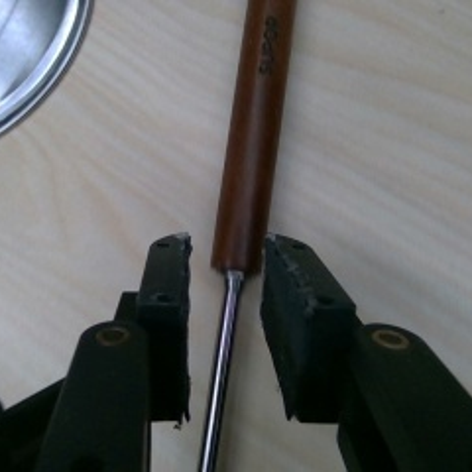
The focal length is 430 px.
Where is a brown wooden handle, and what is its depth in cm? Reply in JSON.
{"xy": [238, 187], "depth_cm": 14.8}
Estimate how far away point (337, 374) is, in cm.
7.3
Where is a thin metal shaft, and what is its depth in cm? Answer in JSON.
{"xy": [233, 276], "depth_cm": 14.7}
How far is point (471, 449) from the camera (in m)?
0.048
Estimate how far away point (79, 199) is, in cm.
16.7
